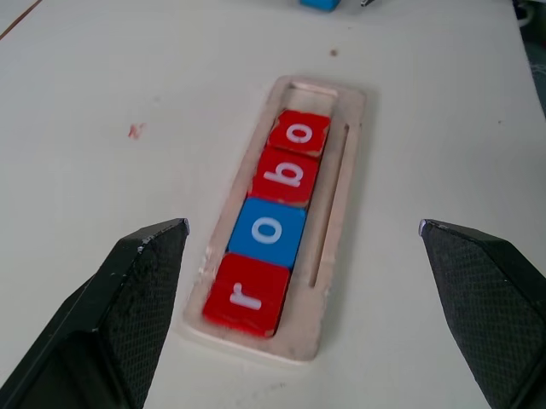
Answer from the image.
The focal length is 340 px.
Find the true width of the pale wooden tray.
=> about 2.3 inches
